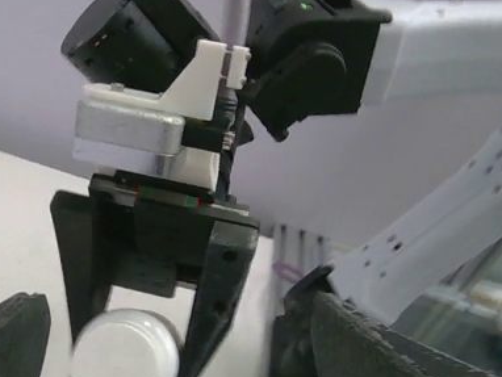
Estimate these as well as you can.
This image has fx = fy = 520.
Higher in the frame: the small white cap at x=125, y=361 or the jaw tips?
the jaw tips
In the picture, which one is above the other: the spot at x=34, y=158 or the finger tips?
the spot at x=34, y=158
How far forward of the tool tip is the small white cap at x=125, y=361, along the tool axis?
about 2.8 cm
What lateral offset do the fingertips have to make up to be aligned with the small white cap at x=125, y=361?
2.4 cm left
